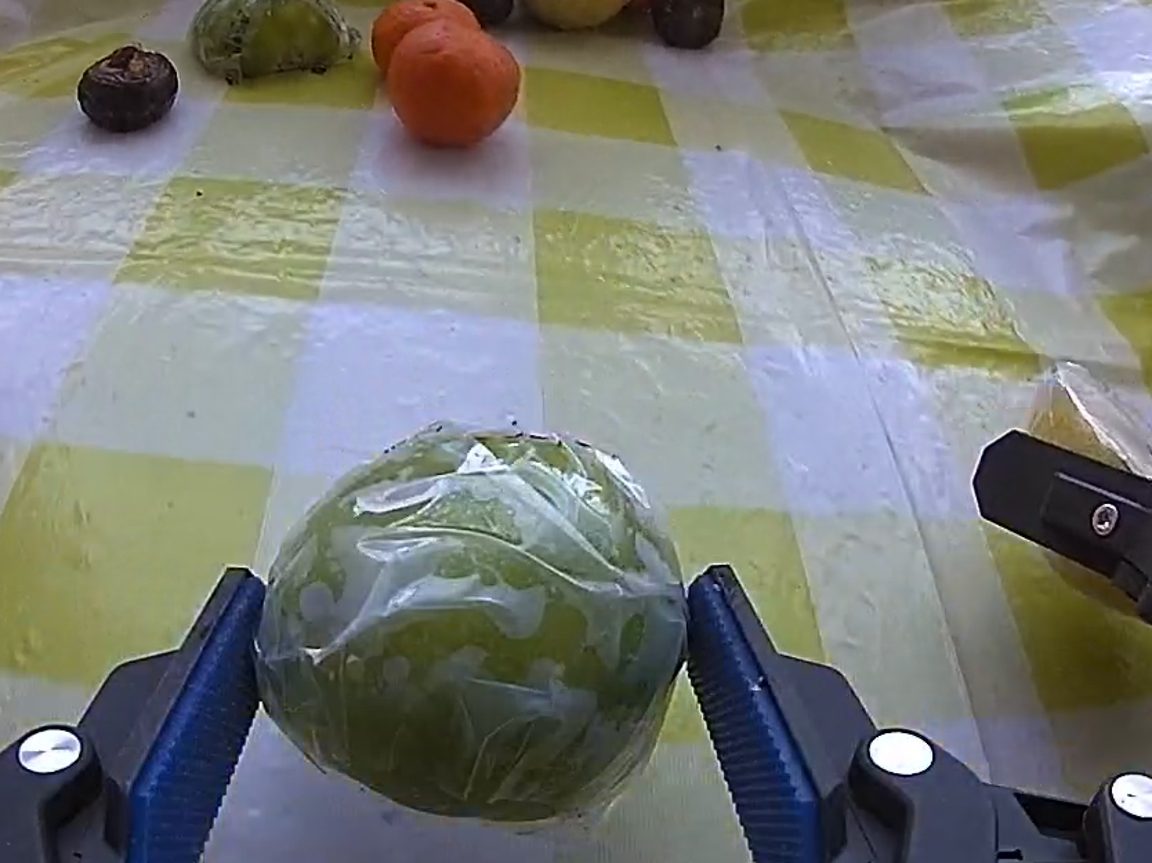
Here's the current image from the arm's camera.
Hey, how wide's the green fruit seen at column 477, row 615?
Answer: The green fruit seen at column 477, row 615: about 0.055 m.
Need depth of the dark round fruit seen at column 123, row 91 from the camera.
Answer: Estimated at 0.262 m.
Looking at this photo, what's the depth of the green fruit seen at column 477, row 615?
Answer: About 0.095 m from the camera.
